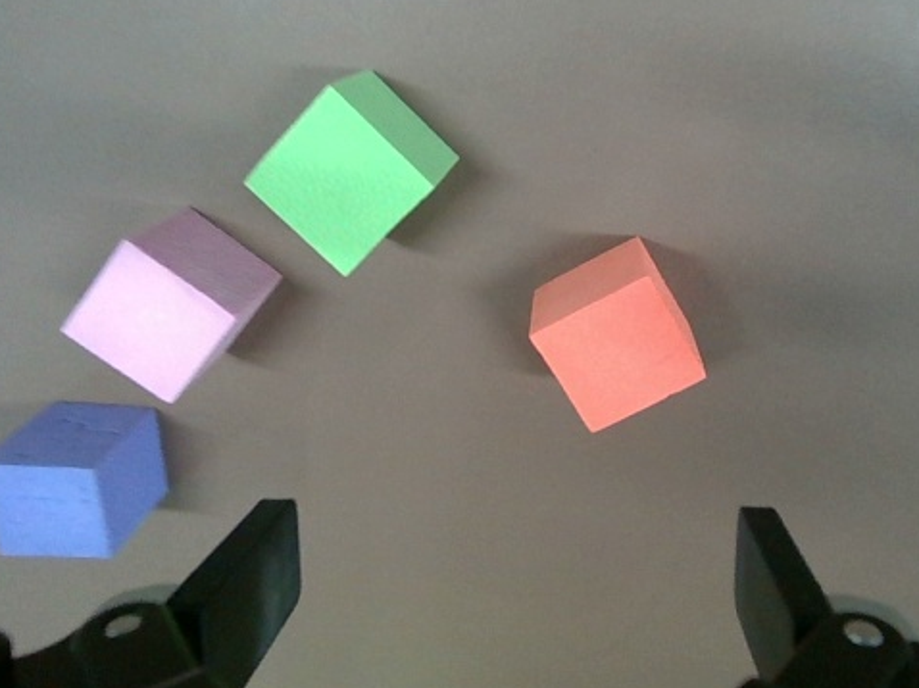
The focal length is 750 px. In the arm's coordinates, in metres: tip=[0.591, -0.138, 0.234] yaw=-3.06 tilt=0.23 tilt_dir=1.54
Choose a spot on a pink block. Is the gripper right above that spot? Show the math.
Pink block: at (181, 287)
Where the gripper would land: (556, 238)
Gap right in the picture ≈ -0.172 m
Gap up in the picture ≈ -0.004 m
Picture right, in the arm's axes = (cos(yaw), sin(yaw)) = (cos(-3.06), sin(-3.06)) = (-0.997, -0.082)
Picture up, in the arm's axes = (-sin(yaw), cos(yaw)) = (0.082, -0.997)
Move = gap right × picture right + gap up × picture up = -0.172 × (-0.997, -0.082) + (-0.004) × (0.082, -0.997) = (0.171, 0.018) m
Target = tip + move = (0.591, -0.138) + (0.171, 0.018) = (0.762, -0.120) m
Distance to move = √(0.171² + 0.018²) = 0.172 m
Lined up (within 0.02 m)? 0.172 ≥ 0.02, so no
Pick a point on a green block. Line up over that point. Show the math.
Green block: at (356, 162)
Where the gripper would land: (556, 238)
Gap right in the picture ≈ -0.082 m
Gap up in the picture ≈ 0.054 m
Picture right, in the arm's axes = (cos(yaw), sin(yaw)) = (cos(-3.06), sin(-3.06)) = (-0.997, -0.082)
Picture up, in the arm's axes = (-sin(yaw), cos(yaw)) = (0.082, -0.997)
Move = gap right × picture right + gap up × picture up = -0.082 × (-0.997, -0.082) + 0.054 × (0.082, -0.997) = (0.086, -0.047) m
Target = tip + move = (0.591, -0.138) + (0.086, -0.047) = (0.677, -0.185) m
Distance to move = √(0.086² + (-0.047)²) = 0.098 m
Lined up already (within 0.02 m)? 0.098 ≥ 0.02, so no
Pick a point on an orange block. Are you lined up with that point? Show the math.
Orange block: at (608, 325)
Where the gripper would land: (556, 238)
Gap right in the picture ≈ 0.025 m
Gap up in the picture ≈ -0.024 m
Picture right, in the arm's axes = (cos(yaw), sin(yaw)) = (cos(-3.06), sin(-3.06)) = (-0.997, -0.082)
Picture up, in the arm's axes = (-sin(yaw), cos(yaw)) = (0.082, -0.997)
Move = gap right × picture right + gap up × picture up = 0.025 × (-0.997, -0.082) + (-0.024) × (0.082, -0.997) = (-0.027, 0.022) m
Target = tip + move = (0.591, -0.138) + (-0.027, 0.022) = (0.564, -0.116) m
Distance to move = √((-0.027)² + 0.022²) = 0.035 m
Lined up (within 0.02 m)? 0.035 ≥ 0.02, so no
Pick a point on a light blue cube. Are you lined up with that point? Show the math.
Light blue cube: at (70, 485)
Where the gripper would land: (556, 238)
Gap right in the picture ≈ -0.254 m
Gap up in the picture ≈ -0.115 m
Picture right, in the arm's axes = (cos(yaw), sin(yaw)) = (cos(-3.06), sin(-3.06)) = (-0.997, -0.082)
Picture up, in the arm's axes = (-sin(yaw), cos(yaw)) = (0.082, -0.997)
Move = gap right × picture right + gap up × picture up = -0.254 × (-0.997, -0.082) + (-0.115) × (0.082, -0.997) = (0.244, 0.135) m
Target = tip + move = (0.591, -0.138) + (0.244, 0.135) = (0.835, -0.003) m
Distance to move = √(0.244² + 0.135²) = 0.279 m
Lined up (within 0.02 m)? 0.279 ≥ 0.02, so no
